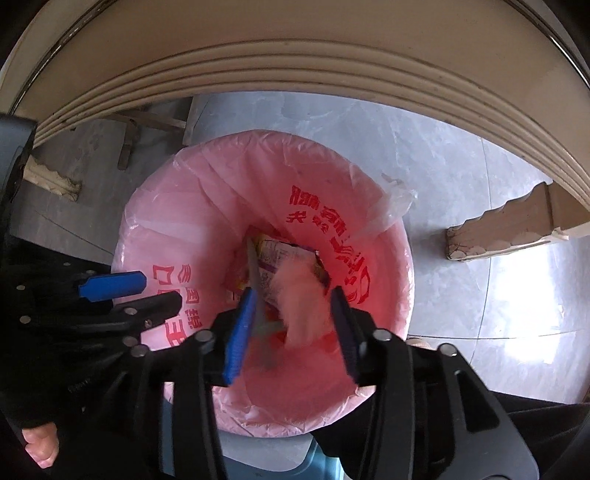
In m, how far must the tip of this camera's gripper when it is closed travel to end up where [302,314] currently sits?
0.164

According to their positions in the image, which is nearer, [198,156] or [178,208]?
[198,156]

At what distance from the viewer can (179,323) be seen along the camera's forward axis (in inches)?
8.74

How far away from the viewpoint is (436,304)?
390 mm

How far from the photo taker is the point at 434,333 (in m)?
0.379

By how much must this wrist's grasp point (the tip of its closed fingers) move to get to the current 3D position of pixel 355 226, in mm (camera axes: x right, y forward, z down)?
(52, 68, -46)

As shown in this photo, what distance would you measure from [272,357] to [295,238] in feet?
0.542

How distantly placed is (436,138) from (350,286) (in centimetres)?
47.0

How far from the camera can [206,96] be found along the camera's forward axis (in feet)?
1.729

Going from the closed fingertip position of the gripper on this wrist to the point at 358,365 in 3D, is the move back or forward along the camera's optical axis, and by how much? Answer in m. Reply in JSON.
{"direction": "back", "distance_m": 0.065}

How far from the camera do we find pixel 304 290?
28.8cm

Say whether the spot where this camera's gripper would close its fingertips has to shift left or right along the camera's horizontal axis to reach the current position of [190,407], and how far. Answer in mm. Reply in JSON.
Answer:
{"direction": "left", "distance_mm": 29}

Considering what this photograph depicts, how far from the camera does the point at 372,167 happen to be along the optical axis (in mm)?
451

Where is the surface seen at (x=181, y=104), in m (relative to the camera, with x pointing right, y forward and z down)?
(-0.340, 0.528, -0.397)

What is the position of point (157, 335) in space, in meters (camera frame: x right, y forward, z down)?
(-0.139, 0.182, 0.098)

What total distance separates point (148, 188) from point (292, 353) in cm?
24.6

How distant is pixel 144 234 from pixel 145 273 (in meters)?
0.041

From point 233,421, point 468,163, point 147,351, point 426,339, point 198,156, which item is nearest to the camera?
point 147,351

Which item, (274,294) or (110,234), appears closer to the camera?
(274,294)

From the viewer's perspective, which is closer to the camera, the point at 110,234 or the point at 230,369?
the point at 230,369

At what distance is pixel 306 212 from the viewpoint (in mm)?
262

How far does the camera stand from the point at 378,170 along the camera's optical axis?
1.472 ft

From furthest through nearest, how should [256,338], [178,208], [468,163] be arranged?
[468,163] > [256,338] > [178,208]

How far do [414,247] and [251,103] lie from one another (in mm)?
517

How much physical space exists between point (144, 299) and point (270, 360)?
0.195 metres

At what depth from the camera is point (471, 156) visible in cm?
43.9

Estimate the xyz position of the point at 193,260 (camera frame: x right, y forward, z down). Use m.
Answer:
(-0.130, 0.268, 0.029)
